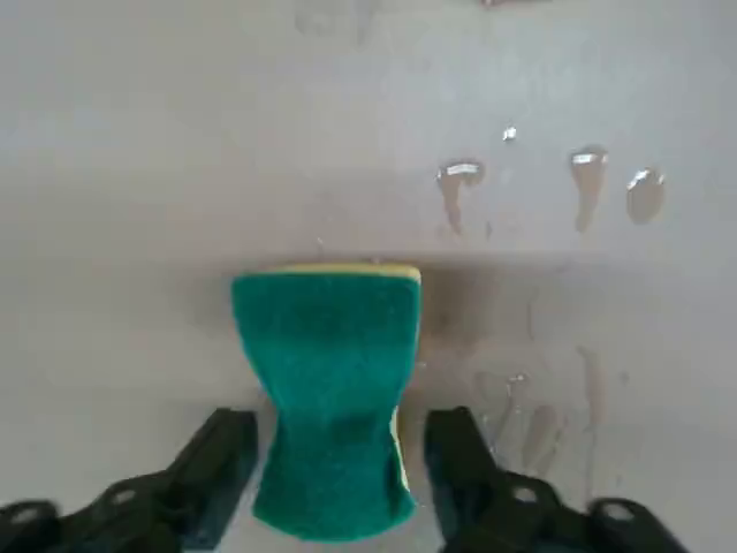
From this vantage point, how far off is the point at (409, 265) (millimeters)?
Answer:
Looks like 174 millimeters.
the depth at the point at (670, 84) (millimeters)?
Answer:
Looks like 149 millimeters.
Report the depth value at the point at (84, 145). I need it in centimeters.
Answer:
The depth is 18.8 centimeters.
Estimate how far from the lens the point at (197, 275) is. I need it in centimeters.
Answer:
19.0 centimeters, roughly.
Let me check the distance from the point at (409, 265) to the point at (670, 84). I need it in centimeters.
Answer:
~10.8 centimeters
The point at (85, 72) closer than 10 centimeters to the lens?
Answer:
No.
